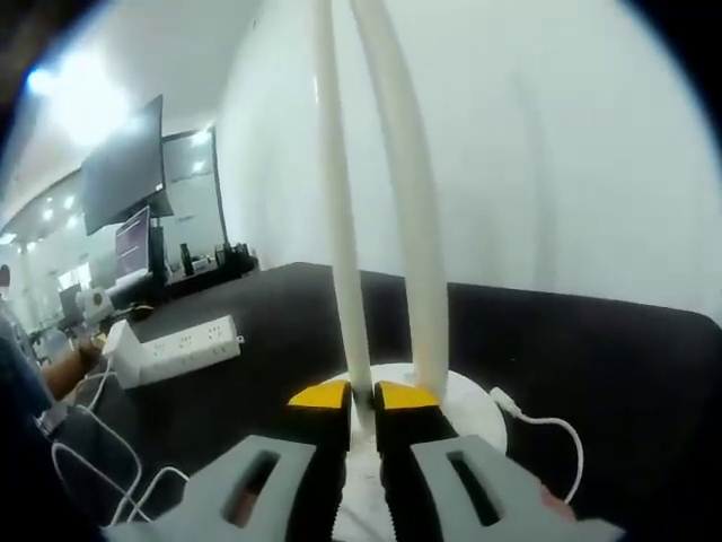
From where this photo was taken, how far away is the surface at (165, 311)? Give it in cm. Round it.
Maybe 51 cm.

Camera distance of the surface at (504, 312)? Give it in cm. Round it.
I'd say 26 cm.

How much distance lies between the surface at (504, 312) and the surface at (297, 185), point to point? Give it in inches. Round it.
The distance is about 29 in.

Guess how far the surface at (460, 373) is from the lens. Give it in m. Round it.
Roughly 0.17 m from the viewpoint.

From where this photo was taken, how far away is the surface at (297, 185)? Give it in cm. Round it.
The depth is 77 cm.

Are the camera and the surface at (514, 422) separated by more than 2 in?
Yep.

